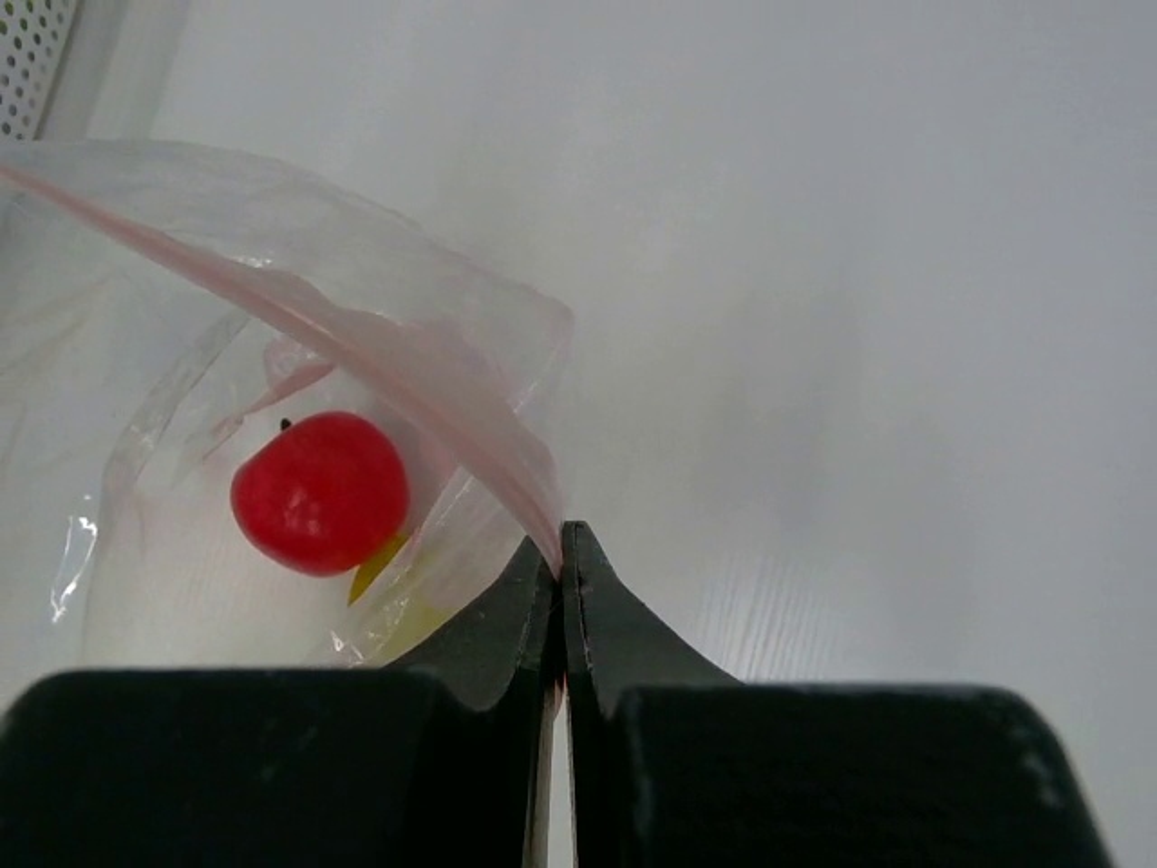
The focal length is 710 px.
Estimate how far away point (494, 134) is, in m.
0.414
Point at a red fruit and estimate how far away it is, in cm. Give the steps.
Location: (319, 498)
Opposite edges: (261, 551), (387, 439)
Apparent span = sqrt((387 - 261)^2 + (551 - 439)^2) = 169 px
Physical span ≈ 7.2 cm
Depth = focal length * physical span / apparent span = 710 * 7.2 / 169 = 30.2 cm
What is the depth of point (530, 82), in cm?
41.9
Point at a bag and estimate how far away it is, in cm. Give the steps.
Location: (311, 248)
Opposite edges: (84, 404), (548, 404)
Apparent span = 548 - 84 = 464 px
Physical span ≈ 26.3 cm
Depth = focal length * physical span / apparent span = 710 * 26.3 / 464 = 40.2 cm
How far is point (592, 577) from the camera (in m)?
0.111
